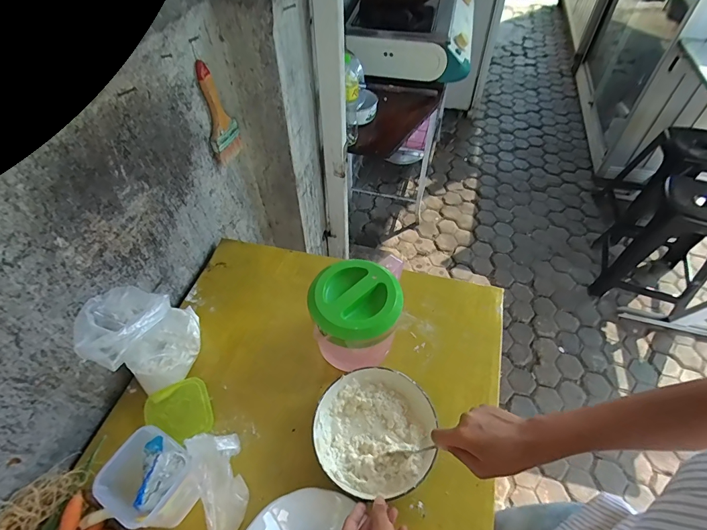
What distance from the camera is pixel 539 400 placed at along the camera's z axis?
1.337m

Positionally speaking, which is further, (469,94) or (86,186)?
(469,94)

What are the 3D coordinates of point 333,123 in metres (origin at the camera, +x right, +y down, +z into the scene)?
(-0.053, -0.377, 0.999)

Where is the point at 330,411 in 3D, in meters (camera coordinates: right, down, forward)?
(-0.035, 0.220, 0.565)

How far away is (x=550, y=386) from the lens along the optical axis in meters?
1.360

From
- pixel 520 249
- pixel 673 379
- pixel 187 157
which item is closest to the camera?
pixel 187 157

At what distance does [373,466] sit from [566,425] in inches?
9.70

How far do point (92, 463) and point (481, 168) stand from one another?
2.085 m

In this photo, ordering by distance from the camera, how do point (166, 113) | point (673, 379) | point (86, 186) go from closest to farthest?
point (86, 186)
point (166, 113)
point (673, 379)

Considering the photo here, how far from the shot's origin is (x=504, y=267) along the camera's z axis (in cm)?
167.9

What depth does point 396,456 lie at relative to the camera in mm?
511

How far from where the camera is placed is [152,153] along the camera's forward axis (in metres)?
0.608

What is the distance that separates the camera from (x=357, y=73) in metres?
1.122

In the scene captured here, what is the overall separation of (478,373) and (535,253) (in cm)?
130.7

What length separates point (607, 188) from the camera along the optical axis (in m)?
1.984

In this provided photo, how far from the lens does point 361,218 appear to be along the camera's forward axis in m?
1.900

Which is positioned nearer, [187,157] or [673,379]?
[187,157]

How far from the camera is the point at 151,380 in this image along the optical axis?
1.931 ft

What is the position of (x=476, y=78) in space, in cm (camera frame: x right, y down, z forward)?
(74.0, -112.3, 225.8)

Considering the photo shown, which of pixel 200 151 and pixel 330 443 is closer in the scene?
pixel 330 443

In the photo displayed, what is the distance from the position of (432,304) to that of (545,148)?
194.8 cm

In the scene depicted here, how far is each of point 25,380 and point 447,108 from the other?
2.328 metres

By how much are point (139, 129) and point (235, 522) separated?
1.891 feet
